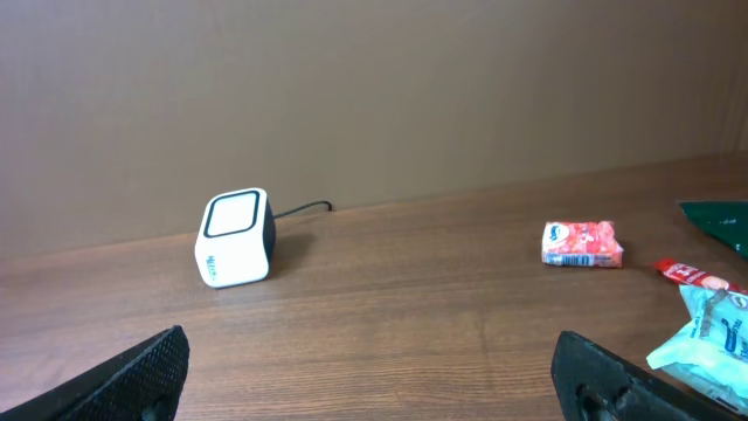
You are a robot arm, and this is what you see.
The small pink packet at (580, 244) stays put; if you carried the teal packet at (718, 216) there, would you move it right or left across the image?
left

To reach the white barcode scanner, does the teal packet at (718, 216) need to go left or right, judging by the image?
left

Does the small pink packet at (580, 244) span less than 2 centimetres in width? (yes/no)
no

